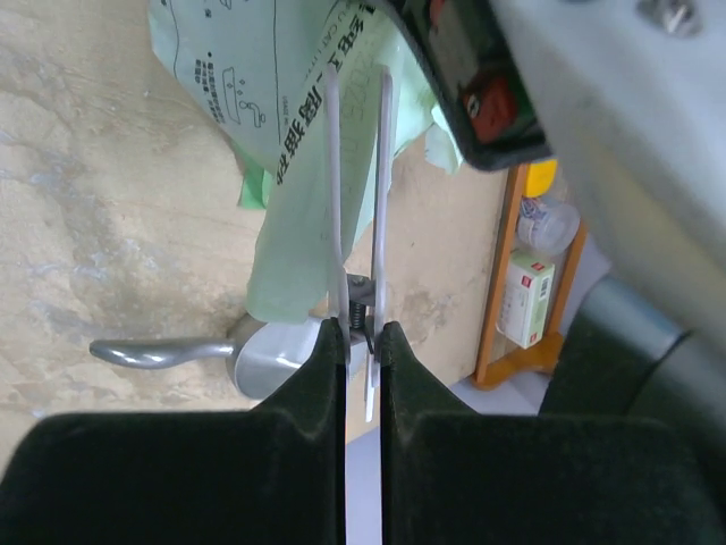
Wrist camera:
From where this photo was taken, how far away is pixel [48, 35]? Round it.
0.22 m.
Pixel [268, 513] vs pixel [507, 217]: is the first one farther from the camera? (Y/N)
N.
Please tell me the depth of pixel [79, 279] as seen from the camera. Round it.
0.28 m.
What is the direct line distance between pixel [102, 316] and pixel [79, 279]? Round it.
0.03 m.
